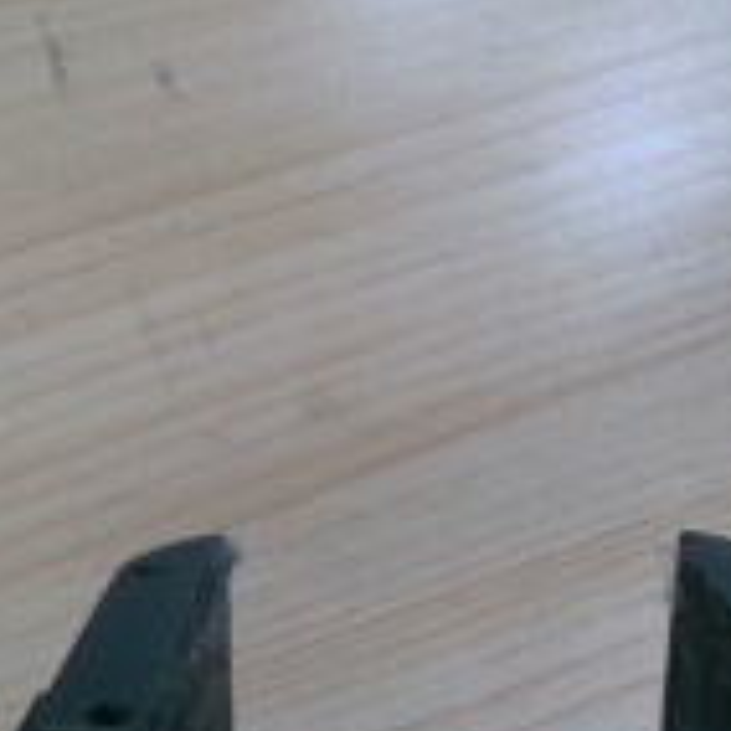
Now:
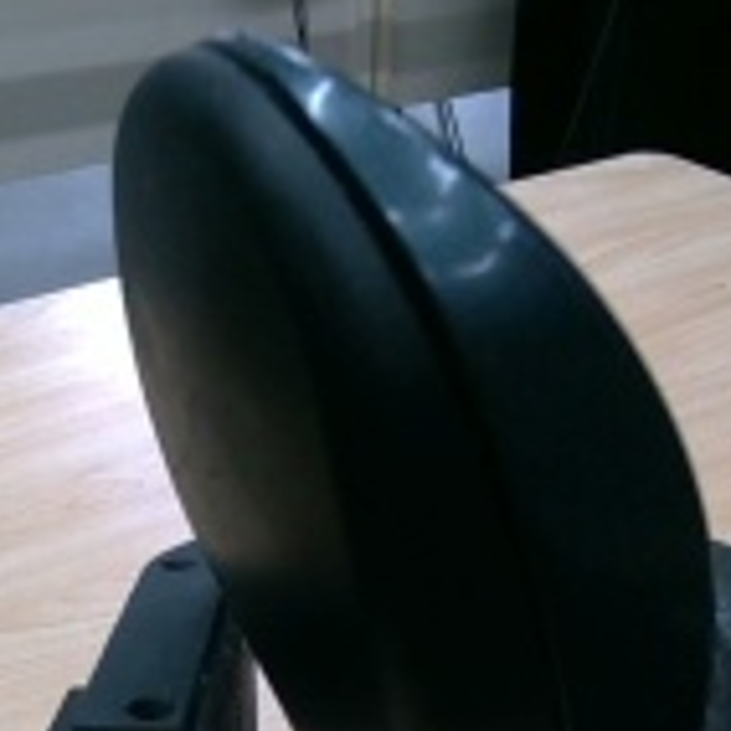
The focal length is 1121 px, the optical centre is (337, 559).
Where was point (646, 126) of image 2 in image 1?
out of view
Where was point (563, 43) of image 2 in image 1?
out of view
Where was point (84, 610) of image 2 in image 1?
out of view
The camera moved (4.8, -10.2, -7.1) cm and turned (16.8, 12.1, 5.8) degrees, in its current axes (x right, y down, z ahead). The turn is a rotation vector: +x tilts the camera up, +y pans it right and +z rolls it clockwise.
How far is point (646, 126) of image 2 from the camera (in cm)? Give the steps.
In image 1: out of view, so can't triangulate
Depth by eye: about 154.0 cm
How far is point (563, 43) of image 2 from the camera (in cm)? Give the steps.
In image 1: out of view, so can't triangulate
Depth by eye: about 149.1 cm
